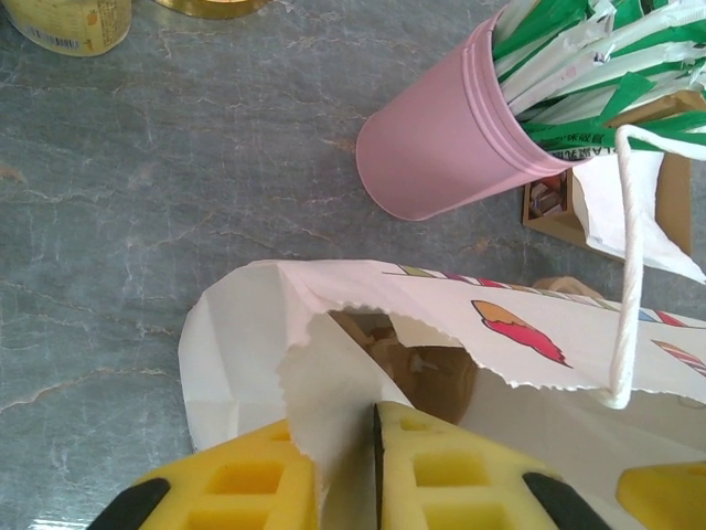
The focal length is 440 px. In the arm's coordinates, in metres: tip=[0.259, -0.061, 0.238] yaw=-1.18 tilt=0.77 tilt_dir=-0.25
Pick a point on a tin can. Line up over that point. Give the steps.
Tin can: pixel (79, 28)
Where the gripper would land: (188, 360)
Offset right in the picture ≈ -0.074 m
Offset up in the picture ≈ 0.200 m
Picture right, in the arm's axes = (cos(yaw), sin(yaw)) = (cos(-1.18), sin(-1.18)) = (0.381, -0.925)
Picture up, in the arm's axes = (-sin(yaw), cos(yaw)) = (0.925, 0.381)
Move = offset right × picture right + offset up × picture up = -0.074 × (0.381, -0.925) + 0.200 × (0.925, 0.381) = (0.157, 0.145) m
Goal = tip + move = (0.259, -0.061) + (0.157, 0.145) = (0.416, 0.084) m
Length of the move = √(0.157² + 0.145²) = 0.214 m
Lined up already (within 0.02 m)? 0.214 ≥ 0.02, so no
